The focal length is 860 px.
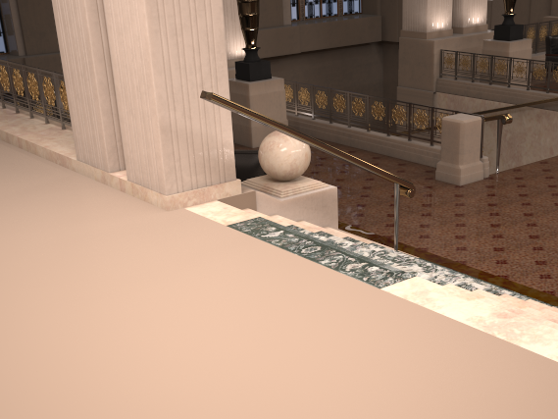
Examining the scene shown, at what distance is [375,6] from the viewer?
25.6 m

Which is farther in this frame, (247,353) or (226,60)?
(226,60)

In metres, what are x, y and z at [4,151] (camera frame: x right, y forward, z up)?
(-2.97, 9.77, 0.60)

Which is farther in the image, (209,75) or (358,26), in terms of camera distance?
(358,26)

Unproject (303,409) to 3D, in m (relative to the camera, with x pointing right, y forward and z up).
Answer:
(0.12, 4.09, -0.96)

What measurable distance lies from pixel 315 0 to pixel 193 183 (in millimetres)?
18467

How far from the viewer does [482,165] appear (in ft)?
37.4

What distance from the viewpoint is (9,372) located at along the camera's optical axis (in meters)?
4.65

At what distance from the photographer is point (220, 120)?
7.52 m

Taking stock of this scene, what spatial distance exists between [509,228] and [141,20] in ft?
15.3

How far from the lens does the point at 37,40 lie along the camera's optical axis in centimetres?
2000

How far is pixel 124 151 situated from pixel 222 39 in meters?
1.31

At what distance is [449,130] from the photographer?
1121cm

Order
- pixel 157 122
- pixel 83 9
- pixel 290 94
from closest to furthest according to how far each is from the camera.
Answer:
1. pixel 157 122
2. pixel 83 9
3. pixel 290 94

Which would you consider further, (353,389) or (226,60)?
(226,60)

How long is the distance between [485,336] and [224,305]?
163cm

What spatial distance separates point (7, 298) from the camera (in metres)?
5.67

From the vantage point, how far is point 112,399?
4.30 meters

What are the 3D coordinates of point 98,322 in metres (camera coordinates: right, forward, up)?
(-1.09, 5.23, -0.68)

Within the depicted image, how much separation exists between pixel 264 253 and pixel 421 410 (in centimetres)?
245

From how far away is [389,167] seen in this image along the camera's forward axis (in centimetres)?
1226

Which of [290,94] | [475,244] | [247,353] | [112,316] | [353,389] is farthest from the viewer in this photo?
[290,94]

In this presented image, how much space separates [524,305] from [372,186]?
5.65 m
